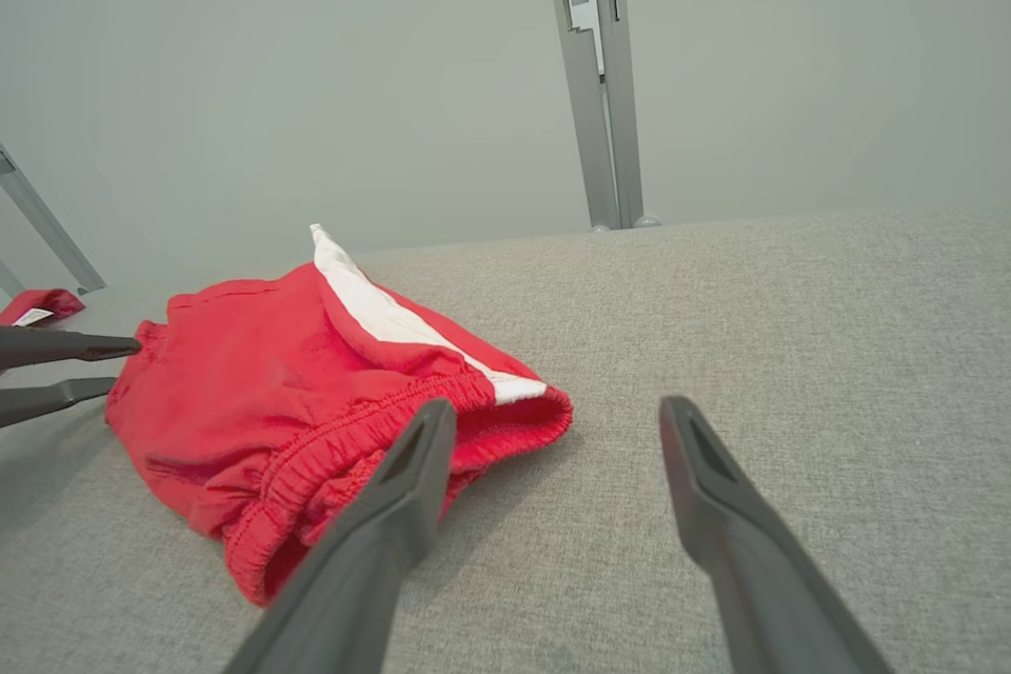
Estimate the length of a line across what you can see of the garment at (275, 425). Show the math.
Real size ≈ 15.0 cm
Endpoints: (160, 500), (444, 317)
Size in the image = √((444 - 160)² + (500 - 317)²) = 338 px
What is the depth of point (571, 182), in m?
0.646
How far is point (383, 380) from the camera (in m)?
0.193
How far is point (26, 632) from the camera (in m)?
0.199
